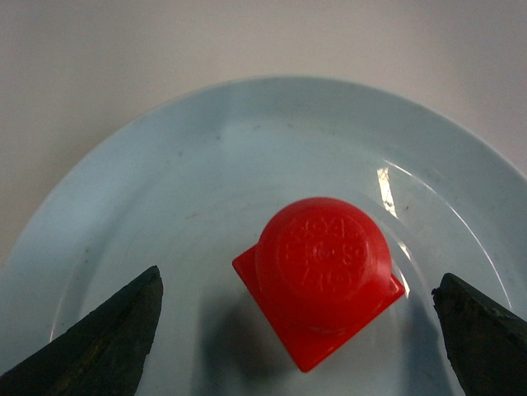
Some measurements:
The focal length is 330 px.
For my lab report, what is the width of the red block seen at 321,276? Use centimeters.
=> Looks like 3.6 centimeters.
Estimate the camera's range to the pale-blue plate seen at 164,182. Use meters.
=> Looks like 0.130 meters.
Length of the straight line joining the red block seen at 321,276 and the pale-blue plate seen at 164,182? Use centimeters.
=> Roughly 8.2 centimeters.
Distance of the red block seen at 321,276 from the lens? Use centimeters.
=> About 7.3 centimeters from the camera.
